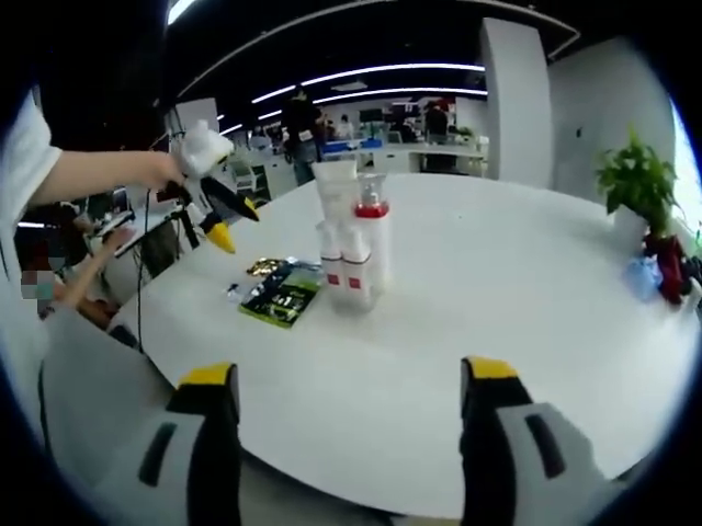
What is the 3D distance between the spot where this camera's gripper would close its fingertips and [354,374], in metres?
0.115

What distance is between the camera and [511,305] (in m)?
0.265

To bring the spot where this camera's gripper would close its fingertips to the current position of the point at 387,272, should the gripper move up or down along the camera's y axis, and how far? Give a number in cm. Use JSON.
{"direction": "up", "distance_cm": 4.1}

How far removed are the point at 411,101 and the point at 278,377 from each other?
18.657 ft

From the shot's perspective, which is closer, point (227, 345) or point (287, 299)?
point (227, 345)

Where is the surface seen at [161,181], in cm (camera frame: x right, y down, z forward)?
(-28.1, -12.1, 24.4)

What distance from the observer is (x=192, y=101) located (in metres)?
2.914

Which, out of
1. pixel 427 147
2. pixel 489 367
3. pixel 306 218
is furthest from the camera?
pixel 427 147

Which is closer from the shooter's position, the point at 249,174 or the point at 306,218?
the point at 306,218

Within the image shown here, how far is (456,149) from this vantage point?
2311mm

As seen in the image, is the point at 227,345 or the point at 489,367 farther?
the point at 227,345

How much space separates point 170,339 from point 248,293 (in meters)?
0.168

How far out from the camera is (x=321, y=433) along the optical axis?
0.168m

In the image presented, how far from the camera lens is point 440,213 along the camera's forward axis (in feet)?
1.873

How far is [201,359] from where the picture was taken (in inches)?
9.72

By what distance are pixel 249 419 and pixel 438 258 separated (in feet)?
1.239

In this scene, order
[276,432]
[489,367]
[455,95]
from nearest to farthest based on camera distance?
[489,367], [276,432], [455,95]

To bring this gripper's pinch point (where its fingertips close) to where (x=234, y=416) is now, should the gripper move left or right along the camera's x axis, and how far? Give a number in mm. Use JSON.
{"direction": "left", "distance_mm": 60}

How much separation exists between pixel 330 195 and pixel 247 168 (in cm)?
343.4

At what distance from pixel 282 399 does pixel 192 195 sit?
0.979 ft

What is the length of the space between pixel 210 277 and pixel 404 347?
41.4cm

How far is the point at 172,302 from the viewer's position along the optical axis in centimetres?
36.5

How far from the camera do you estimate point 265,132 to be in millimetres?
4188

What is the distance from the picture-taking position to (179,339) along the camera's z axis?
280mm

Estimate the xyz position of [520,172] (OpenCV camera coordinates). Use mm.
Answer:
(1904, -995, 1890)

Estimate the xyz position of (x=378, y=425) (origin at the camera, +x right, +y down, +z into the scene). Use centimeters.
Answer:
(2.7, 15.0, 17.0)

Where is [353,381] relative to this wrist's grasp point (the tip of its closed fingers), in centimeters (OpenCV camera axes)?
(-0.7, 6.9, 8.8)
